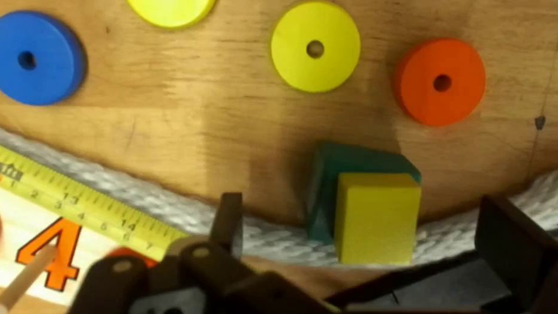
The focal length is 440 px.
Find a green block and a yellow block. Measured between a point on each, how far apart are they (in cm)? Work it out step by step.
Green block: pixel (339, 158), depth ~ 18.2 cm
Yellow block: pixel (380, 197), depth ~ 16.4 cm
Gap across the image ~ 1.9 cm
Depth gap = 18.2 - 16.4 = 1.8 cm
Distance = sqrt(gap across the image**2 + depth gap**2) = sqrt(1.9**2 + 1.8**2) = 2.6 cm
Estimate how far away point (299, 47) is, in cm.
17.5
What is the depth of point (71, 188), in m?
0.18
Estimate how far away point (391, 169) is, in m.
0.18
